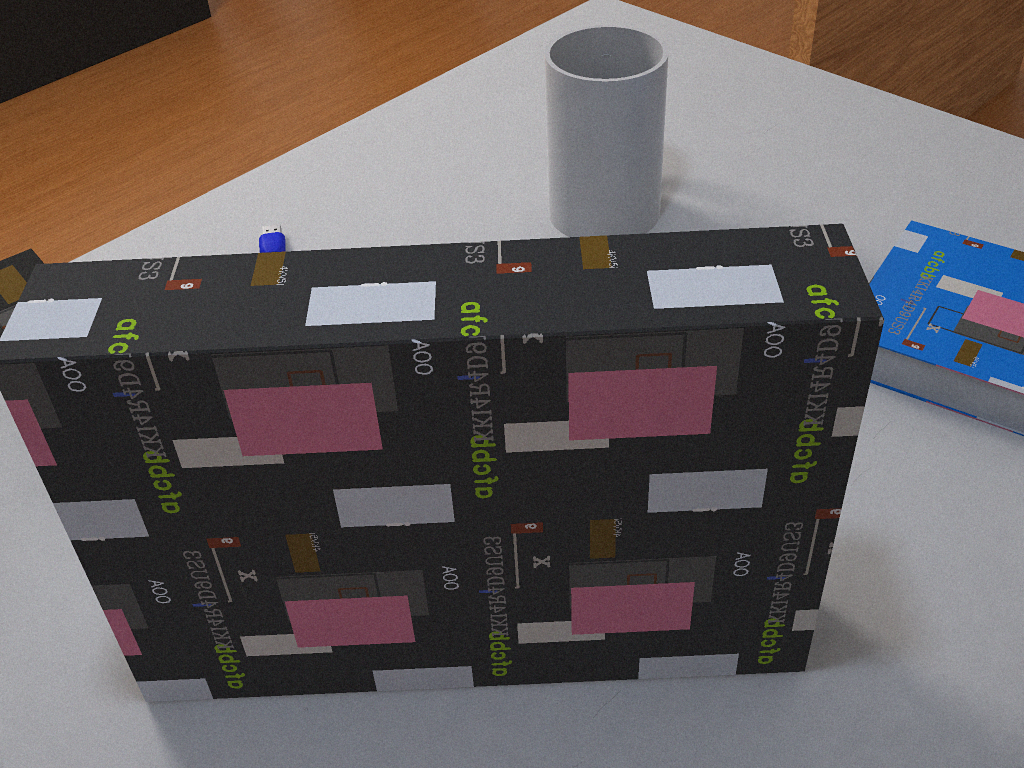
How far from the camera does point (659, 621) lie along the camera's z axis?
46.0cm

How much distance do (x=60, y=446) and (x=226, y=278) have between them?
8.0 centimetres

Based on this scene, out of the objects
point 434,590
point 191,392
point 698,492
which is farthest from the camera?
point 434,590

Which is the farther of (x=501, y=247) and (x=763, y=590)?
(x=763, y=590)

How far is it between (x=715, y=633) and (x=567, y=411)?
142 millimetres

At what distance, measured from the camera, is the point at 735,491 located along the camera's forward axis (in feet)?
1.341

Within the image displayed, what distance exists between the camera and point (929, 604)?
0.510 metres

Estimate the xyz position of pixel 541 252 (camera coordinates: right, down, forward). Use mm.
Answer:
(10, -45, 390)

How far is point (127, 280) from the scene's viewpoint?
0.388 metres

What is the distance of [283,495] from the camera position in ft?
1.326

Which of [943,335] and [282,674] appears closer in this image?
[282,674]

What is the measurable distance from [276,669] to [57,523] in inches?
6.56

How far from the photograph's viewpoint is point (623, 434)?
1.273ft

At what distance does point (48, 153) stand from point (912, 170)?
1768 mm

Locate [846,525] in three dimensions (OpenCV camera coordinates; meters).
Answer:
(0.160, 0.068, 0.546)

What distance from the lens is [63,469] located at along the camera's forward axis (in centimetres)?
39.2

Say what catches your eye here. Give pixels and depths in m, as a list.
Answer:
- mug [605, 129]: 0.671 m
- plug [272, 239]: 0.729 m

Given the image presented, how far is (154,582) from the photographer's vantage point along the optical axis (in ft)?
1.427
